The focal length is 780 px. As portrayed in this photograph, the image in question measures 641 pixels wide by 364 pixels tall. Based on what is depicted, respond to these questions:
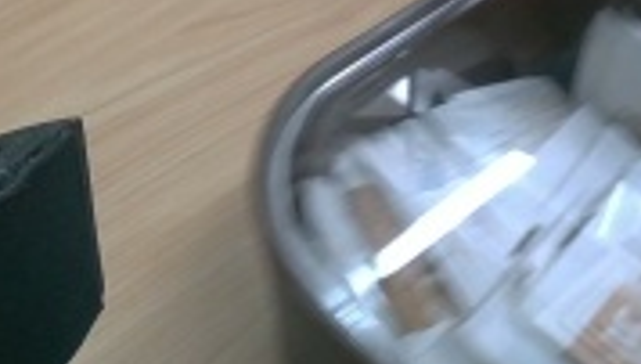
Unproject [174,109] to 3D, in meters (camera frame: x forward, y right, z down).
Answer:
(0.250, -0.045, -0.023)

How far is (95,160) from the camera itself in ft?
0.785

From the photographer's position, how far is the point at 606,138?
0.203 m

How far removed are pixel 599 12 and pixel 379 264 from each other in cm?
9.1

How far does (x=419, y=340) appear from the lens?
163 mm

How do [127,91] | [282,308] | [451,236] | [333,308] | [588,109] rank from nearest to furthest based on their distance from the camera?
[333,308]
[282,308]
[451,236]
[588,109]
[127,91]

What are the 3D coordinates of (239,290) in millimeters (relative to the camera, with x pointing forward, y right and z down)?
(213, -21, 28)

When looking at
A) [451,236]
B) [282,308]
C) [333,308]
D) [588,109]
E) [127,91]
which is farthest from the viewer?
[127,91]

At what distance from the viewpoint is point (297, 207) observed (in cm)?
15.5

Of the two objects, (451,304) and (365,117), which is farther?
(365,117)

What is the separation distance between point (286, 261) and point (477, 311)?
0.044 meters

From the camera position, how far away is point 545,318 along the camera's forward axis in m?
0.161

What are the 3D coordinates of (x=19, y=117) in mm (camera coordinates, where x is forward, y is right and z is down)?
(250, -91, -20)

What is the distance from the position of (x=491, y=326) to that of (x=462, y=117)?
2.70 inches

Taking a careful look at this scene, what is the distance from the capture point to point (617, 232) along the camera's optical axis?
0.170 meters

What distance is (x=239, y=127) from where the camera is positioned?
244 mm

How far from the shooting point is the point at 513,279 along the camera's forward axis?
0.169 metres

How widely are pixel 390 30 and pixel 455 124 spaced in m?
0.039

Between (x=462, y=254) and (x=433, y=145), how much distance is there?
34 millimetres

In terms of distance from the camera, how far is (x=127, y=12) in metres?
0.275

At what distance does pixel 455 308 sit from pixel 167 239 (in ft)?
0.292

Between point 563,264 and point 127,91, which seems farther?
point 127,91

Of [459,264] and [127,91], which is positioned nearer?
[459,264]
